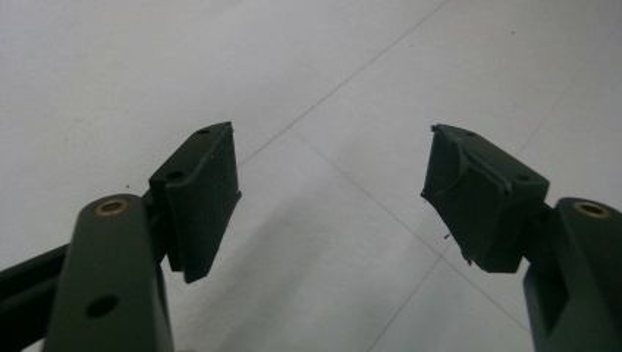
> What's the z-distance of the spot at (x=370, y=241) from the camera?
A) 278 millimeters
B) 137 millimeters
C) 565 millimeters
B)
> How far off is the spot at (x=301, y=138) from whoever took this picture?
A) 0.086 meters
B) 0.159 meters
B)
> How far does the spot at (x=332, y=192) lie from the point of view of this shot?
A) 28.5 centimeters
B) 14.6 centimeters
B)
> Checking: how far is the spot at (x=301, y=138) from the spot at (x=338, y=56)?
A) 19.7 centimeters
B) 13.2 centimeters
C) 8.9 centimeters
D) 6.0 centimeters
D)
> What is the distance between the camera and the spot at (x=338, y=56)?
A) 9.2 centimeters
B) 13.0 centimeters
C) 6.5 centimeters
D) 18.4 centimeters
D)
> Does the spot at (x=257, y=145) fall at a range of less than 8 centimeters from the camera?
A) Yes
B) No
B)
